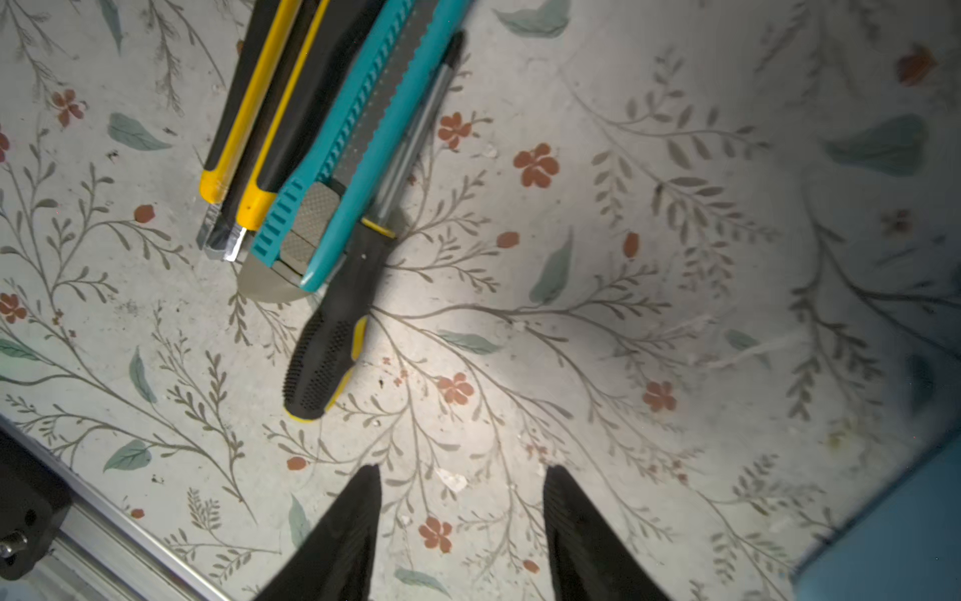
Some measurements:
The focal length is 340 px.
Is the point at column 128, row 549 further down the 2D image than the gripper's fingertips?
yes
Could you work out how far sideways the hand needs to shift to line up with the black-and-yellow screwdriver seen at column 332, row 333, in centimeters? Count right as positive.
-5.0
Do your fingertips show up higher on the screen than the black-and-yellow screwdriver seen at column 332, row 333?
no
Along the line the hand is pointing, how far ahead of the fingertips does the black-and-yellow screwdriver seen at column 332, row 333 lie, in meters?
0.052
